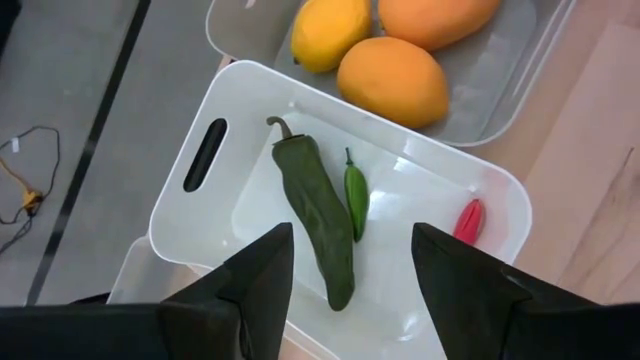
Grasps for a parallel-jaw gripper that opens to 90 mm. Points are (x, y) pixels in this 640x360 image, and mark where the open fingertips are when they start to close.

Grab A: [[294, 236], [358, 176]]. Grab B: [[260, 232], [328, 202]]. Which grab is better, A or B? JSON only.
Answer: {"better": "A", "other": "finger_hits_object"}

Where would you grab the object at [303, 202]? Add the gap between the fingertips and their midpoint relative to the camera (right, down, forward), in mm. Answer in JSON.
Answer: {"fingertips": [[291, 220], [358, 190]], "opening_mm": 58, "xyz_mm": [1, 17, 247]}

